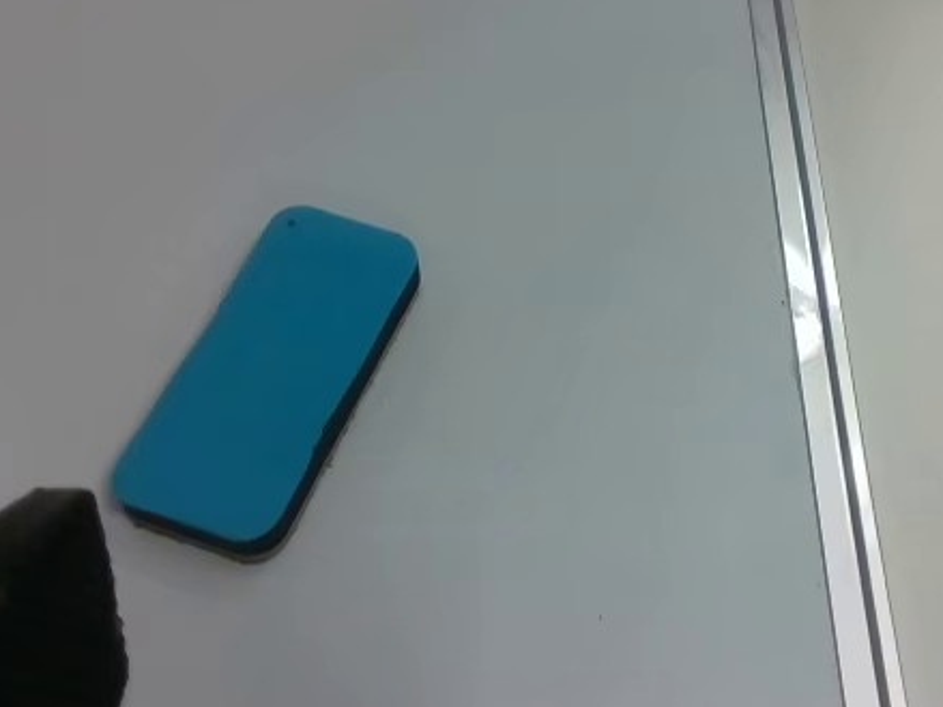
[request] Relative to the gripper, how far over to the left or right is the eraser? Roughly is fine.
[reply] Left by 11 cm
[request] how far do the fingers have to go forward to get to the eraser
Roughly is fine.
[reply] 24 cm
